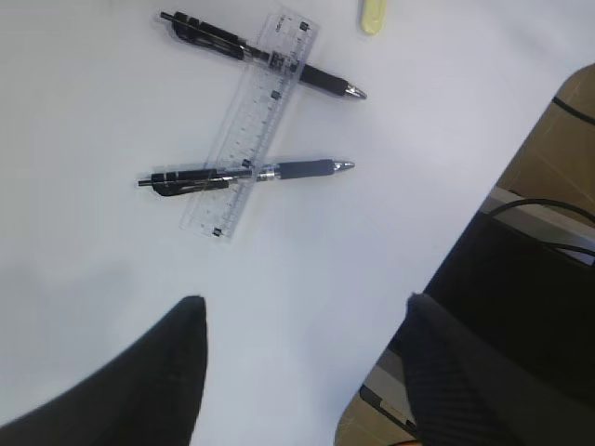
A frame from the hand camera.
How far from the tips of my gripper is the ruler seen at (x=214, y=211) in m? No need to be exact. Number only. 0.21
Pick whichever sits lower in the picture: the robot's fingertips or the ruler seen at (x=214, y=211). the robot's fingertips
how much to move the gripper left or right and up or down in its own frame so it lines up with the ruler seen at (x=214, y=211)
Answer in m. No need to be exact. left by 0.06, down by 0.04
